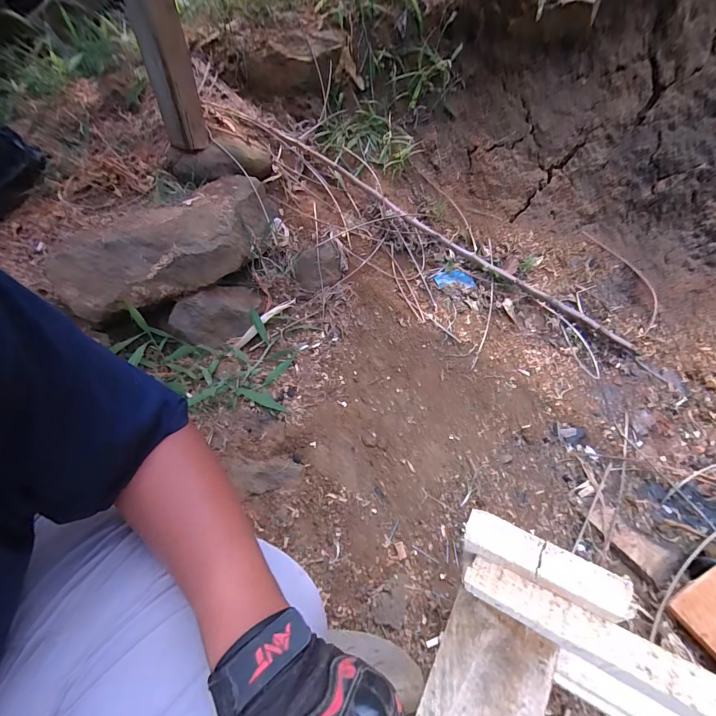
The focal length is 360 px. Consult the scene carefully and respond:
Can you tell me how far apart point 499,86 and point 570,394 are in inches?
31.52

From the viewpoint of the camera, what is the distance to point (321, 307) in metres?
0.783

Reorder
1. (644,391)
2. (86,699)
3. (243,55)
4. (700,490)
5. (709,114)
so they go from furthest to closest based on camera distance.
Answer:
(243,55), (709,114), (644,391), (700,490), (86,699)

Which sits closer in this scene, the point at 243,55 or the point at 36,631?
the point at 36,631

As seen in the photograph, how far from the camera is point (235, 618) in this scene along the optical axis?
9.62 inches

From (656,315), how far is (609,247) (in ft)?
0.640

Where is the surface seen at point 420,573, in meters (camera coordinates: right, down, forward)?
(0.093, 0.319, 0.538)

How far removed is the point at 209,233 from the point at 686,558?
93.6cm

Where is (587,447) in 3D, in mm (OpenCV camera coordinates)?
(422, 165, 668)

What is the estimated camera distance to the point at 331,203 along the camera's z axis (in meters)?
0.883

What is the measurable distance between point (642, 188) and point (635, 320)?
323 millimetres

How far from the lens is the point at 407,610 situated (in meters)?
0.508

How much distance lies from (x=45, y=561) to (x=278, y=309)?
0.533 m

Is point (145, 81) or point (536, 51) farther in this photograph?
point (145, 81)

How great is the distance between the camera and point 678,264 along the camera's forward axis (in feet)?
2.787

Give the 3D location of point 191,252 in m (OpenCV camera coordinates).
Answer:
(-0.304, -0.192, 0.668)

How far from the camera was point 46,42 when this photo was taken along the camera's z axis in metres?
1.453

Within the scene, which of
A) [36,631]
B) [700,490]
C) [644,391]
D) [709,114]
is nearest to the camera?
[36,631]

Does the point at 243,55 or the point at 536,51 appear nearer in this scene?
the point at 536,51

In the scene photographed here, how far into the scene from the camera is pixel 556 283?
2.786 feet

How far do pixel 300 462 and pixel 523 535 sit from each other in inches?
16.82

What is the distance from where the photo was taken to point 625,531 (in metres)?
0.563

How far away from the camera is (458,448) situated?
2.132ft
